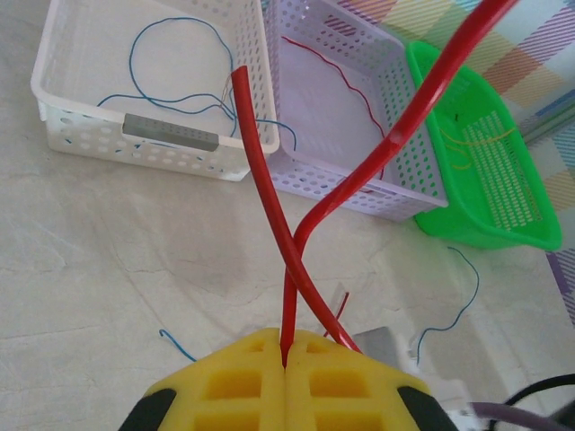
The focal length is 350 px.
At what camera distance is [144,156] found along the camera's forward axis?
1.121 feet

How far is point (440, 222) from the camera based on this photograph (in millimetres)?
494

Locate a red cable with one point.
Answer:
(270, 189)

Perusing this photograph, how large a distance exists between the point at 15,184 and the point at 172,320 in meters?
0.18

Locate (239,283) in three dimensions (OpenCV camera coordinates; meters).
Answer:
(-0.043, 0.068, 0.358)

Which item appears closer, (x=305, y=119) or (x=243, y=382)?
(x=243, y=382)

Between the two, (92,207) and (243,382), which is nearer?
(243,382)

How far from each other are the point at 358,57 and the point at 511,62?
0.33 meters

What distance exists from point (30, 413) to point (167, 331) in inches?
4.11

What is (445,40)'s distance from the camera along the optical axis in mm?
654

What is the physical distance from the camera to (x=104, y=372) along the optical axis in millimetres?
271

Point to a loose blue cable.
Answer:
(463, 310)

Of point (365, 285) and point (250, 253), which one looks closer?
point (250, 253)

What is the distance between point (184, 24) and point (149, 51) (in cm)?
8.3

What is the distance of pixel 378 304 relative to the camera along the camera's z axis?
436 mm

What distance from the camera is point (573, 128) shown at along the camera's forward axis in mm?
795

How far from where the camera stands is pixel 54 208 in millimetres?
303

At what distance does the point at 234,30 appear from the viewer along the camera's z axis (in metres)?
0.50

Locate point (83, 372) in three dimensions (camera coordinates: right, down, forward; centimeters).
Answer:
(-15.1, 11.8, 26.4)
